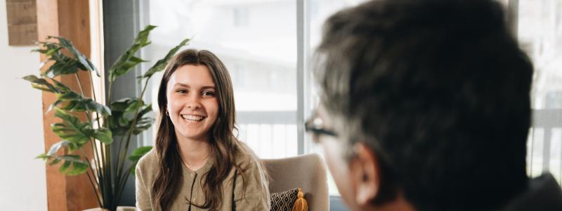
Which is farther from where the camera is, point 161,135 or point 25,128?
point 25,128

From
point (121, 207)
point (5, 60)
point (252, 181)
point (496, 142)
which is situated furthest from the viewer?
point (5, 60)

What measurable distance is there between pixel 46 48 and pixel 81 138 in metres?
0.88

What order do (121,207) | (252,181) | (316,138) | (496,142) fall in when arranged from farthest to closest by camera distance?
1. (121,207)
2. (252,181)
3. (316,138)
4. (496,142)

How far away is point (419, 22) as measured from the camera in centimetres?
43

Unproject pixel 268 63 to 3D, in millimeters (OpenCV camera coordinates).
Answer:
(-86, -275, 2822)

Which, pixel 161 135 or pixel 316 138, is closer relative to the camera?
pixel 316 138

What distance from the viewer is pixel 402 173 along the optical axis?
1.48ft

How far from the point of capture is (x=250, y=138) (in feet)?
9.68

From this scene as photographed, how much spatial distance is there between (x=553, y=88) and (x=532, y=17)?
1.34 feet

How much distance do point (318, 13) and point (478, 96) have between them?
92.1 inches

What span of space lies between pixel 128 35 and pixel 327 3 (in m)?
1.43

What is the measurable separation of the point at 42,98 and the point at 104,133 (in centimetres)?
88

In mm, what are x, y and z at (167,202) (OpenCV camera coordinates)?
(-441, 375, 1664)

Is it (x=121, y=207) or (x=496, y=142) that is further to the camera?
(x=121, y=207)

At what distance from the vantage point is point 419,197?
454 millimetres

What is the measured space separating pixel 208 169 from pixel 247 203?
0.66 feet

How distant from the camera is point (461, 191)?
446 millimetres

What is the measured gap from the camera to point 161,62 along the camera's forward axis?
221cm

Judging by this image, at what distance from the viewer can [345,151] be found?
48 centimetres

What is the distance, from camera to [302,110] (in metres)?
2.76

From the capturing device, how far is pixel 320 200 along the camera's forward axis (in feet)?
6.10

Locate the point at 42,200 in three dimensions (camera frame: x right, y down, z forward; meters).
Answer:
(-1.69, 0.67, 3.04)
